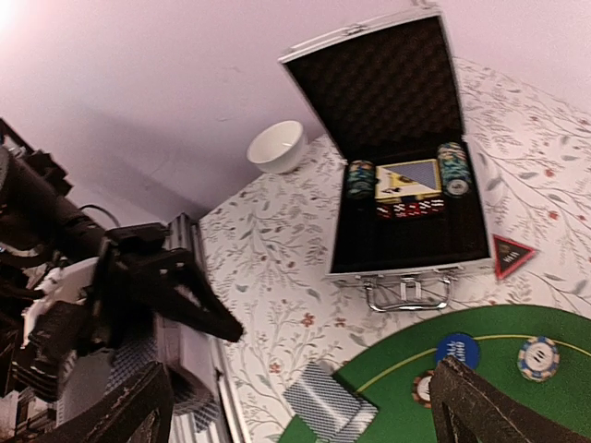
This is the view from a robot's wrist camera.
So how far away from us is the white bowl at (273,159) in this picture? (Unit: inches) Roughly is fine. about 22 in
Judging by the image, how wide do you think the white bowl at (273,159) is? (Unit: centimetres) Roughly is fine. about 12 cm
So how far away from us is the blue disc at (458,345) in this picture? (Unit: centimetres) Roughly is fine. about 28 cm
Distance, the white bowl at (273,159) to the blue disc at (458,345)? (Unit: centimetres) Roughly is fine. about 42 cm
